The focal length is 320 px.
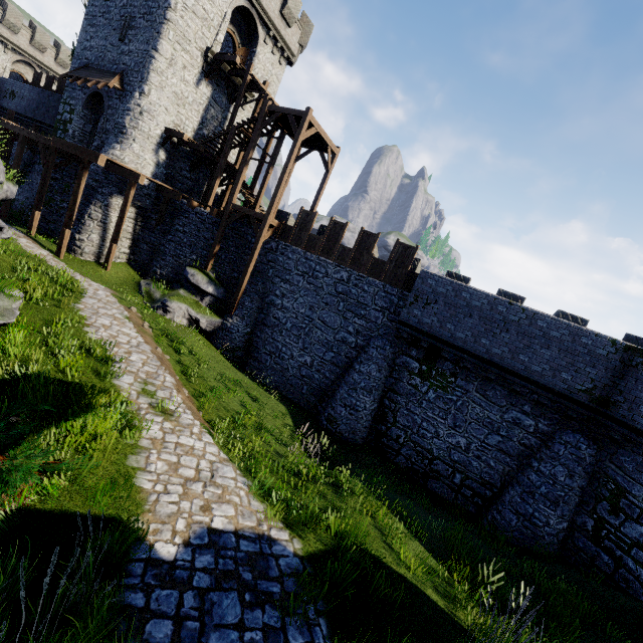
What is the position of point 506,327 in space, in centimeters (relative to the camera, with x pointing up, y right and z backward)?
(-23, 762, -1321)

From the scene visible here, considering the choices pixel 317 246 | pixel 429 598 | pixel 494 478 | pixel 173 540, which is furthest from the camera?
pixel 317 246

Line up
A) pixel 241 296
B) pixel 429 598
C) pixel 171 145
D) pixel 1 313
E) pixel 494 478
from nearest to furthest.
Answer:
1. pixel 429 598
2. pixel 1 313
3. pixel 494 478
4. pixel 241 296
5. pixel 171 145

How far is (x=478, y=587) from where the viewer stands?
294 inches

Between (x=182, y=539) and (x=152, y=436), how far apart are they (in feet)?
8.62

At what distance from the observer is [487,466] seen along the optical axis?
45.0 feet

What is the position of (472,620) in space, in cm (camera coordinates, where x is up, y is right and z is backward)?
(-541, 274, -582)

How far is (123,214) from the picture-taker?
1880cm

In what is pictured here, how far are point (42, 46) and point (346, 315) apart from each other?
150ft

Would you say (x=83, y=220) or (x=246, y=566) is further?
(x=83, y=220)

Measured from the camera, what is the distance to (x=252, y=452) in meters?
9.22

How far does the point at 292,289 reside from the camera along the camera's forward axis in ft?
60.2

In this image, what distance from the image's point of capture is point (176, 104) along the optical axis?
2095cm

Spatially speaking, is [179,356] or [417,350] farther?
[417,350]

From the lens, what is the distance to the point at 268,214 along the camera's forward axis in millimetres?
17828

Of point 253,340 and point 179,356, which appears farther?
point 253,340

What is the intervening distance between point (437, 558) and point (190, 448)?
21.4ft

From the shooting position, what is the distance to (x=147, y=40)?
63.9 feet

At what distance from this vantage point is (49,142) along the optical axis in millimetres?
18297

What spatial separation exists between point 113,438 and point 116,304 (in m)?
9.43

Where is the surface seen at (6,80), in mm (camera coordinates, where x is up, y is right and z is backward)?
(22360, -29268, -29875)

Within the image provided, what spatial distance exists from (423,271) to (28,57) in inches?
1875

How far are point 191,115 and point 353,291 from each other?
1736cm
